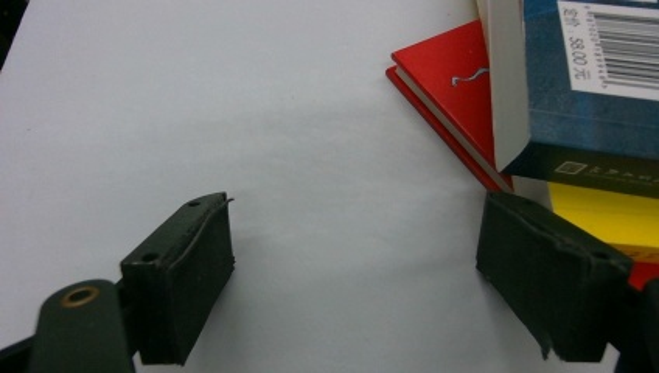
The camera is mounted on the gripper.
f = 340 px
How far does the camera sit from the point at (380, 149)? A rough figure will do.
0.12m

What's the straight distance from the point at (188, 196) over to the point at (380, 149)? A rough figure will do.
0.07m

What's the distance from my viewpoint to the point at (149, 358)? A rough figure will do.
0.06m

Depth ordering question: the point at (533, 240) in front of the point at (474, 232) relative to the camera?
yep

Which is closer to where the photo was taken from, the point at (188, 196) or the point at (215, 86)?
the point at (188, 196)

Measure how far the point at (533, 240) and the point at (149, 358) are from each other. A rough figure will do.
0.08m

